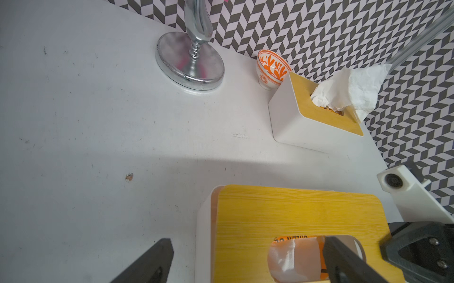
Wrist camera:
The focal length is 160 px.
Along the gripper's pointing direction, the white tissue at 352,86 lies ahead of the fingertips by 27.1 cm.
The lateral shift required before the jaws line up with the white tissue at 352,86 is 21.8 cm to the right.
